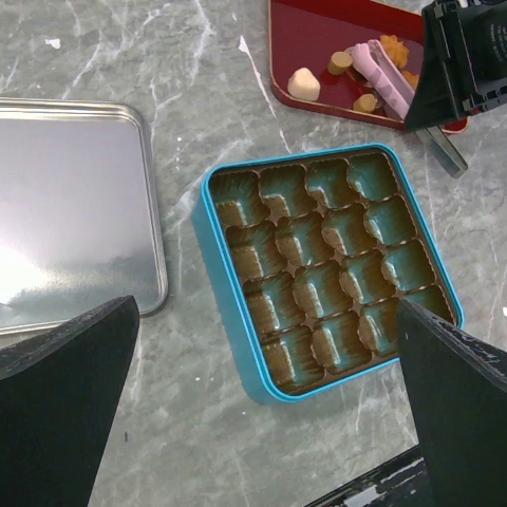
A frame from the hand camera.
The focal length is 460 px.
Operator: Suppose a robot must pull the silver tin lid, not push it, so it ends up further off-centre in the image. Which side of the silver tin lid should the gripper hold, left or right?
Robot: Left.
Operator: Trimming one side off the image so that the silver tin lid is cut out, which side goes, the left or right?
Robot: Left.
